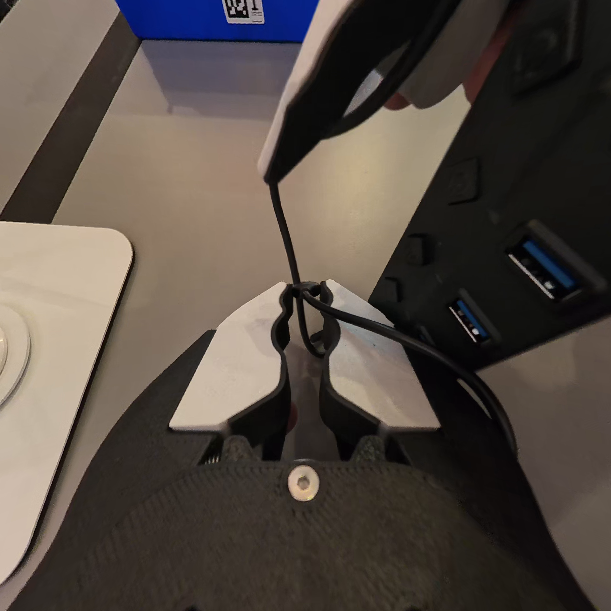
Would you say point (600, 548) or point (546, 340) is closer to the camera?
point (546, 340)

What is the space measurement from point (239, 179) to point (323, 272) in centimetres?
11.6

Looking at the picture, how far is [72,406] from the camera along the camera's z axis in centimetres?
16.1

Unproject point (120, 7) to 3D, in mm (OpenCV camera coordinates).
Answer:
(-194, -313, 269)

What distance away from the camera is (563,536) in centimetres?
13.8

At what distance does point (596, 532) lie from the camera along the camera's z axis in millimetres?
138

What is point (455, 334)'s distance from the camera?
0.237ft

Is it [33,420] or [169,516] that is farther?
[33,420]

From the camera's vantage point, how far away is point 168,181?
0.225 m

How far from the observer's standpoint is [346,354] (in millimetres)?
83

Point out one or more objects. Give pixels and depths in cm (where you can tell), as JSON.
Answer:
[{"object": "blue ports", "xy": [542, 269], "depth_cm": 4.9}, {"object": "thin black cable", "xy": [284, 238]}]

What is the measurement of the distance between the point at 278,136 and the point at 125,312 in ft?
0.589

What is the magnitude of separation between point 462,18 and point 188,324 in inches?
7.48

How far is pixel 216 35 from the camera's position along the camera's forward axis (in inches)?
11.22

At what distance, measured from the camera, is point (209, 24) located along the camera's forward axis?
10.88 inches

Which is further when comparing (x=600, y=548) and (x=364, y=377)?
(x=600, y=548)

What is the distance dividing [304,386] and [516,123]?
0.497 ft

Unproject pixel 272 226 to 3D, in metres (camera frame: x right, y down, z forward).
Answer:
(-0.027, -0.064, 0.208)
